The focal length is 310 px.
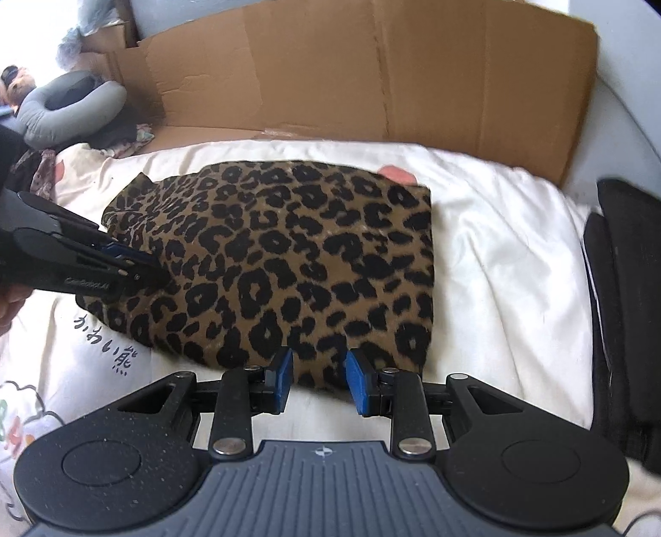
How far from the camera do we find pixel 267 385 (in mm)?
88

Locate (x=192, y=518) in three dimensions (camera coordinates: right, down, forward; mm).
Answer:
(-21, 39, 34)

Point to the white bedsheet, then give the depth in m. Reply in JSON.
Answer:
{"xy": [498, 247], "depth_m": 0.234}

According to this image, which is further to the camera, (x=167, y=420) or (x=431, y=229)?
(x=431, y=229)

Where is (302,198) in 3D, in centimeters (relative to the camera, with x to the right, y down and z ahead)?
(-2.3, -5.8, 25.2)

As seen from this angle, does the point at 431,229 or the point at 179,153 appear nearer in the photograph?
the point at 431,229

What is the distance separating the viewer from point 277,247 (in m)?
0.220

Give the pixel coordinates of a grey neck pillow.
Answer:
(69, 107)

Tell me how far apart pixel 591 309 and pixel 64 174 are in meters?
0.749

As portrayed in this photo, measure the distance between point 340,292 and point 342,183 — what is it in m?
0.110

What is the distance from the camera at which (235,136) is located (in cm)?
47.8

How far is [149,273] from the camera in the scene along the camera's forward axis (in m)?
0.209

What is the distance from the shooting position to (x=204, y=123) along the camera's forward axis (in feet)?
1.698

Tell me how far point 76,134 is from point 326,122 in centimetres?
51.5

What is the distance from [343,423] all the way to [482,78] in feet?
1.125

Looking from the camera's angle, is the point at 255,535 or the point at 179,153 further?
the point at 179,153

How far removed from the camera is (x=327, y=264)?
21.2 cm

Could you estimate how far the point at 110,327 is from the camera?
8.21 inches

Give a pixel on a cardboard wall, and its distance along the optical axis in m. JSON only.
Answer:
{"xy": [370, 69], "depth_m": 0.313}

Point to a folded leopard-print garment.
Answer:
(294, 264)

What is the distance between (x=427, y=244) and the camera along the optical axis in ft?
0.745
